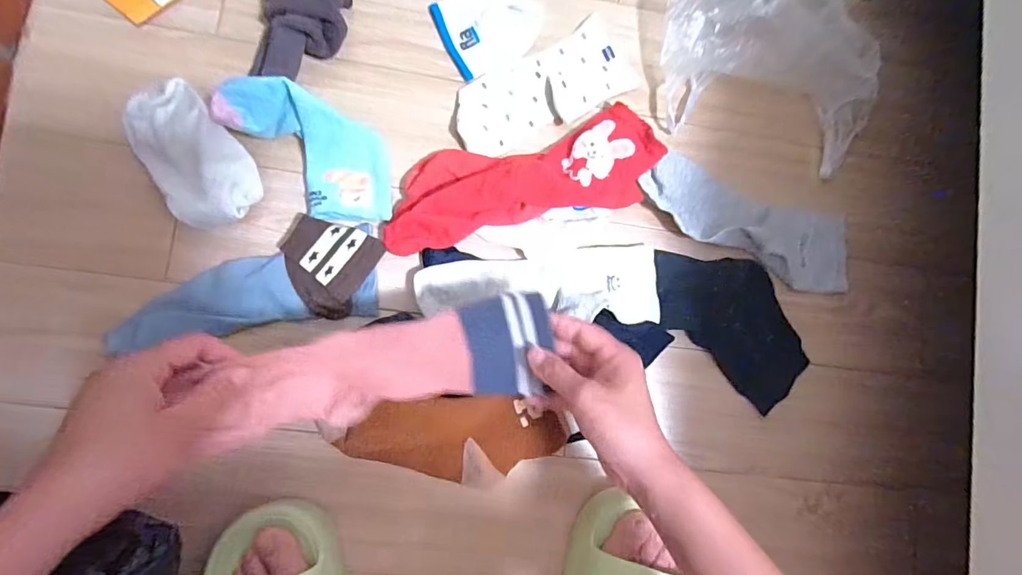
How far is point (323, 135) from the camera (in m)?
0.406
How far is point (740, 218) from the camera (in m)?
0.492
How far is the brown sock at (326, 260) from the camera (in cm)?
45.3
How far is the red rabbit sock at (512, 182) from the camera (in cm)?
46.6
